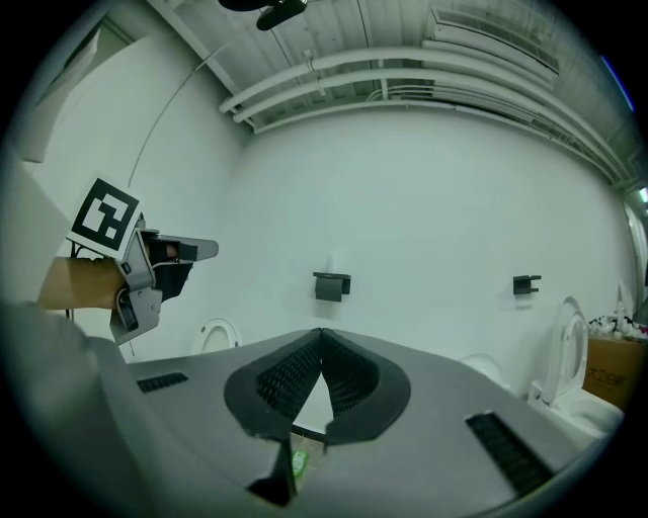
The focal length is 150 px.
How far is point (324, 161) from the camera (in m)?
1.010
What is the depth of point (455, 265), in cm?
64.9
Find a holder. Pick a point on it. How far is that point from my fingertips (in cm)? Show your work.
Where the fingertips would meet: at (314, 329), depth ≈ 10.7 cm
Holder: at (330, 284), depth ≈ 72.5 cm
Ahead = object depth - fingertip depth = 72.5 - 10.7 = 61.8 cm
Right of the fingertips ≈ 3.7 cm
Down from the fingertips ≈ 7.5 cm
Distance = √(ahead² + right² + down²) = √(61.8² + 3.7² + 7.5²) = 62.4 cm
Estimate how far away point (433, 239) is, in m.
0.708
